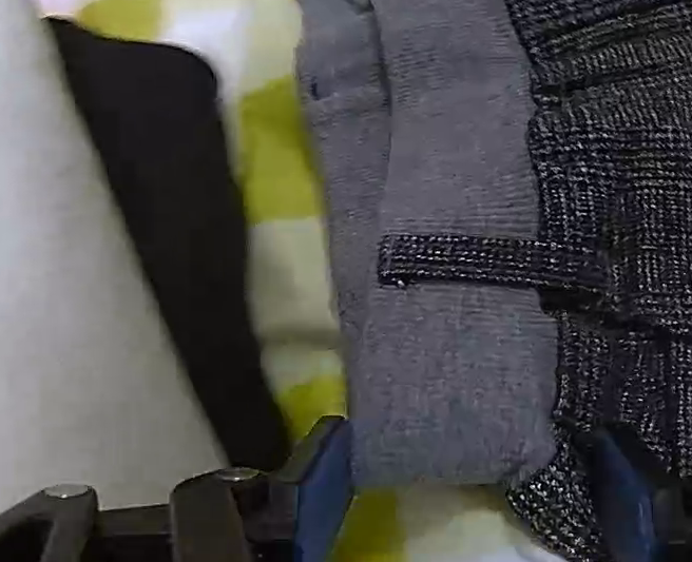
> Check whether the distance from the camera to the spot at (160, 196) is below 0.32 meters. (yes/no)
yes
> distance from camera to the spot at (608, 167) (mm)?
Maybe 186 millimeters.
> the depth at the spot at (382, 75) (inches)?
Looks like 9.0 inches.
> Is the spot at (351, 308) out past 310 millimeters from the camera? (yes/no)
no
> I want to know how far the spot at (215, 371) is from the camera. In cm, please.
Maybe 19.9 centimeters.
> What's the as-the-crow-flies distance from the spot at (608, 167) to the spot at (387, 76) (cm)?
Straight line: 7.2 centimeters.
